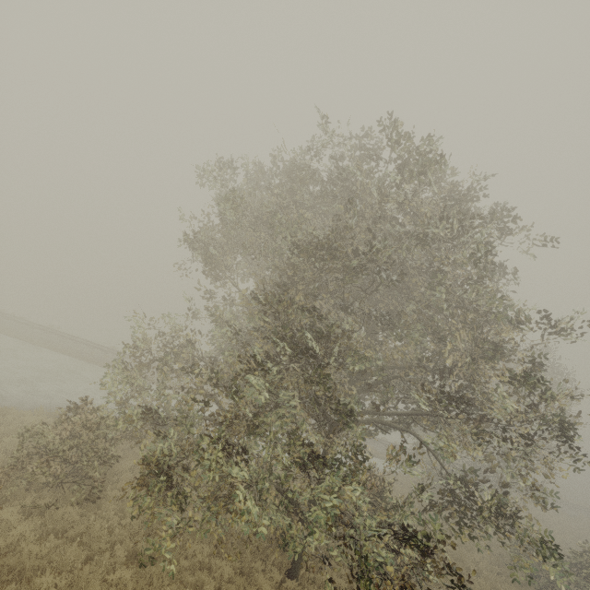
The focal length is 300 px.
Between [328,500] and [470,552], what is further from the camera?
[470,552]

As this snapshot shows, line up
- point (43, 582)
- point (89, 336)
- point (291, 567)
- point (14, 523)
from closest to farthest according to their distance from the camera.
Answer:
point (43, 582)
point (14, 523)
point (291, 567)
point (89, 336)

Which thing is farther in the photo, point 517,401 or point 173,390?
point 173,390

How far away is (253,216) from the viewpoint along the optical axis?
12062 millimetres

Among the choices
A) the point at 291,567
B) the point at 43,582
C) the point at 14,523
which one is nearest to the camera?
the point at 43,582

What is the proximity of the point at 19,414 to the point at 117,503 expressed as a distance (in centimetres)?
795

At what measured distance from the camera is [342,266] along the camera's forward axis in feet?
27.6

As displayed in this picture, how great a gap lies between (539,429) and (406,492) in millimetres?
18270

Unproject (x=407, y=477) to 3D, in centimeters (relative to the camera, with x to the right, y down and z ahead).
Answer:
(909, 1486, 2395)

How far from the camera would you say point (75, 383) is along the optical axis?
2125 centimetres

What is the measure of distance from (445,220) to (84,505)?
14.3 metres

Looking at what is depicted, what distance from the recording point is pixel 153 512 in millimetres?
7586

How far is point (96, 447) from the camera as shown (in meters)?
10.0

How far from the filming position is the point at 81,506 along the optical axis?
399 inches

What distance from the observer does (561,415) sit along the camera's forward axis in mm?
8141

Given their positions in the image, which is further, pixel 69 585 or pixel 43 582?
pixel 69 585

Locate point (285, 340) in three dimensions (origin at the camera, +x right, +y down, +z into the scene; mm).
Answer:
(-266, 1253, 8102)

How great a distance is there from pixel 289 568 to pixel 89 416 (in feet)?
28.1

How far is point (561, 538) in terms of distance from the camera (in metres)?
23.4

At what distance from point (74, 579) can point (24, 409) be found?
1146 centimetres

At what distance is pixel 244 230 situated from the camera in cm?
1262

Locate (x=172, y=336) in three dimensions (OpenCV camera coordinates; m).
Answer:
(-5.20, 1.79, 12.55)
